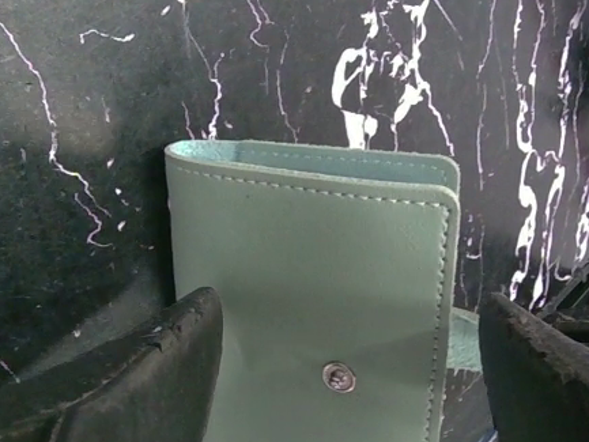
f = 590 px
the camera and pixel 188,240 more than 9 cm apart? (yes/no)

Yes

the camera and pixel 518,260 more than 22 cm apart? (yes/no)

Yes

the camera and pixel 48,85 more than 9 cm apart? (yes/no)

Yes

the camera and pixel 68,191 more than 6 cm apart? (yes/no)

Yes

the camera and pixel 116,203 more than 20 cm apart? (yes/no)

No

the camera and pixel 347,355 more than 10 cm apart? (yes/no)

Yes

